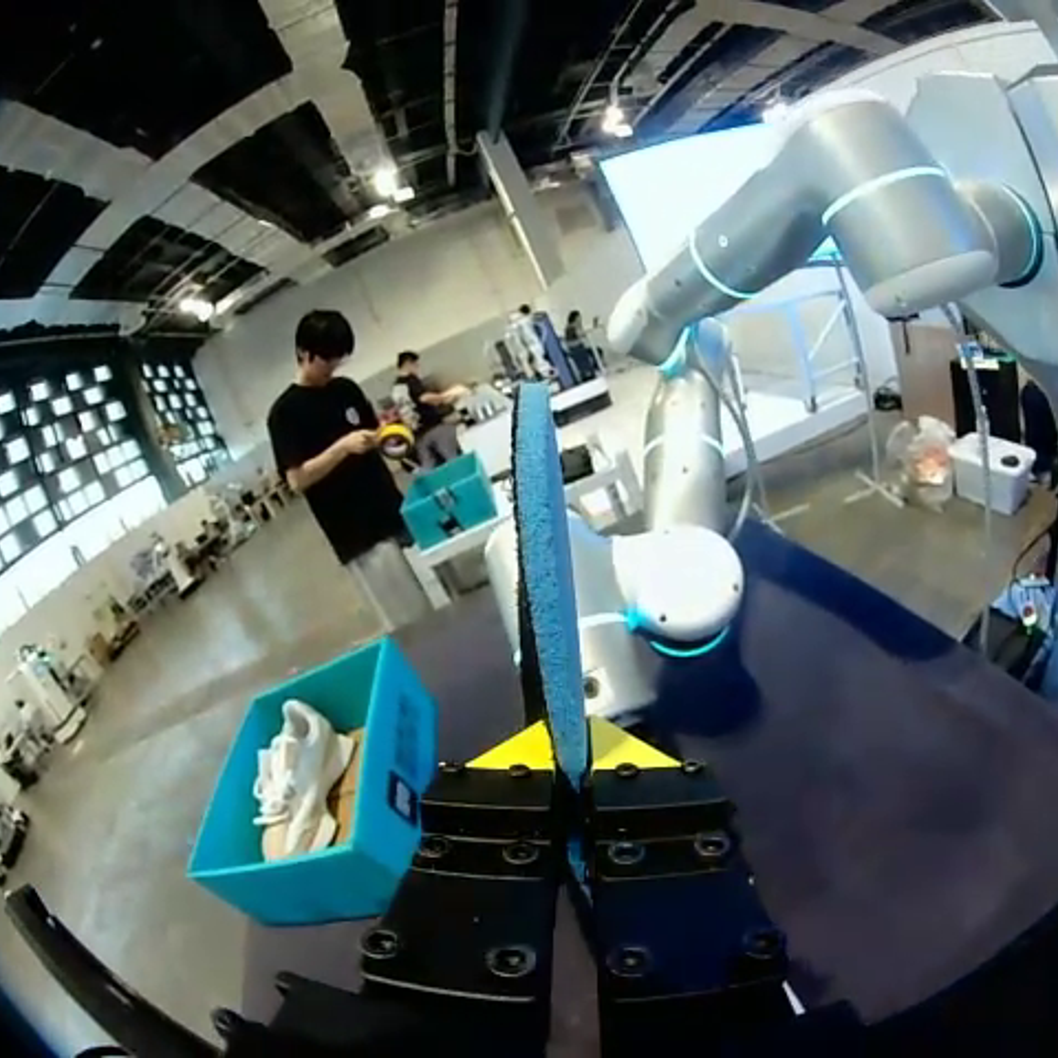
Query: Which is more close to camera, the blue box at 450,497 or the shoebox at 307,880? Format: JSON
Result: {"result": "shoebox"}
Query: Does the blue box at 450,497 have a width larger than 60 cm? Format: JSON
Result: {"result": false}
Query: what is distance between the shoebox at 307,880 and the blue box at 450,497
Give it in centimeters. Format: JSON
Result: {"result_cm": 122.0}
